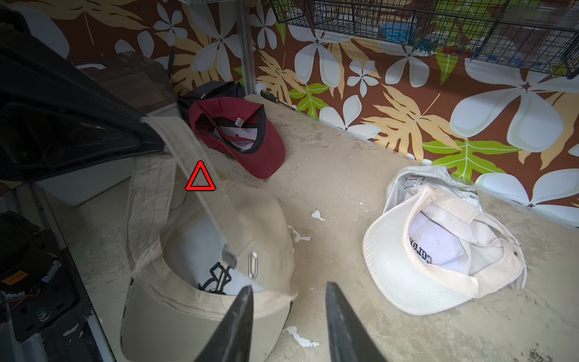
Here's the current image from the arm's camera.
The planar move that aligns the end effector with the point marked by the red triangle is 0.054 metres to the left and 0.035 metres up.
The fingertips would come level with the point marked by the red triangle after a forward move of 0.048 metres.
